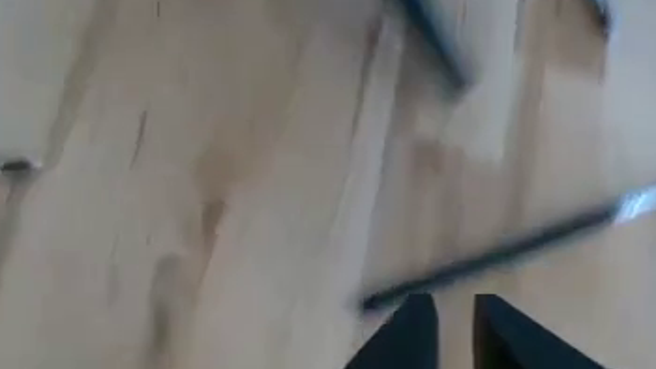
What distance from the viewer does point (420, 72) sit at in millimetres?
214

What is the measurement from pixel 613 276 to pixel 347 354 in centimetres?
10.5

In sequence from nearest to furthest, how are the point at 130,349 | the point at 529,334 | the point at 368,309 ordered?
the point at 529,334
the point at 130,349
the point at 368,309

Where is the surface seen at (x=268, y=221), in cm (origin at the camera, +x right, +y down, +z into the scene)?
(-1.7, 1.1, 18.0)

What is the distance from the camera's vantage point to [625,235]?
0.708 feet

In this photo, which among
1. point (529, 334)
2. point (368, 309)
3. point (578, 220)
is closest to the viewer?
point (529, 334)

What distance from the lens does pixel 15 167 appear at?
0.548ft

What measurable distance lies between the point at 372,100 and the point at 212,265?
7.6cm

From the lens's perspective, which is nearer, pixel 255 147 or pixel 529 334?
pixel 529 334

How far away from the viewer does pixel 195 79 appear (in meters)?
0.189

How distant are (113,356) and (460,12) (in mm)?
166

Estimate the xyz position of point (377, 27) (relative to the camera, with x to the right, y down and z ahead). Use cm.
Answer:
(1.8, -5.5, 21.5)

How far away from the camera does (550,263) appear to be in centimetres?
20.3

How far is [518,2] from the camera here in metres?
0.238

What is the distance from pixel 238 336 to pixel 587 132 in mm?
151

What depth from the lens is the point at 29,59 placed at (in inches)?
6.99

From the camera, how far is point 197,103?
187 mm

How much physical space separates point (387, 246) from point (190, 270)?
59mm

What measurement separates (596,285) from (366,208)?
8.9 centimetres

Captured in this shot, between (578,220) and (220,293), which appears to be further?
(578,220)

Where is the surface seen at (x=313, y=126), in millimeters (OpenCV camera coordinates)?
(-4, -18, 195)

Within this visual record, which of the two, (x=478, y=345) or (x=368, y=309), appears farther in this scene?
(x=368, y=309)

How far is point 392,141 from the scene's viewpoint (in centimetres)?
20.1
